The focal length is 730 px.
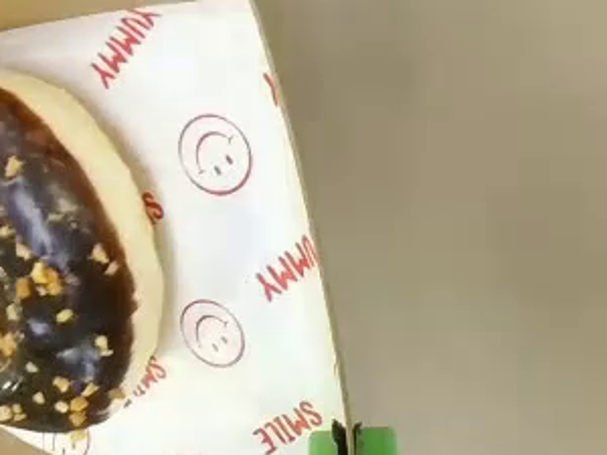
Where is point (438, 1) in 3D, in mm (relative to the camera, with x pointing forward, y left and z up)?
(407, -78, 131)

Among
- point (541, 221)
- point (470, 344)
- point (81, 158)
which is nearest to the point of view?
point (81, 158)

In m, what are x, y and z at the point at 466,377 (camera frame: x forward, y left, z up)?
(0.509, -0.116, -0.106)

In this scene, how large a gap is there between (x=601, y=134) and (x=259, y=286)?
339 mm

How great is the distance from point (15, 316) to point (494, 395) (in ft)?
1.411

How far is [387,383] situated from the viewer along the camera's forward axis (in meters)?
0.520

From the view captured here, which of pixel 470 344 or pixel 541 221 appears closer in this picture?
pixel 541 221

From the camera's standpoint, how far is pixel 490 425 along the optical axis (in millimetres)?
524

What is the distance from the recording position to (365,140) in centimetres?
44.9

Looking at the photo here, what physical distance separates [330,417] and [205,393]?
0.030m

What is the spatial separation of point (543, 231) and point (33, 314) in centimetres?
37.7

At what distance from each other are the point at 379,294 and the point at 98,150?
0.366 m

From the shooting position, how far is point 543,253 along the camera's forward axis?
1.514 feet

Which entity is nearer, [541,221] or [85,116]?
[85,116]

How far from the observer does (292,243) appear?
0.147 metres

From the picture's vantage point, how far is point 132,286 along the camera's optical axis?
0.144 metres

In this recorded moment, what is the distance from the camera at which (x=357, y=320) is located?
1.647 feet

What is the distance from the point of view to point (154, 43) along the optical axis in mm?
140

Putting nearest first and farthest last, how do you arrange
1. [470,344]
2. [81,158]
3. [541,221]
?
[81,158] → [541,221] → [470,344]

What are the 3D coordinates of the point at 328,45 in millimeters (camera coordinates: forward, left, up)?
(428, -15, 108)

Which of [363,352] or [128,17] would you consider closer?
[128,17]

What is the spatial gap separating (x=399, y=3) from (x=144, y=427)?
0.311 meters

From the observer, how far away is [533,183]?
444mm
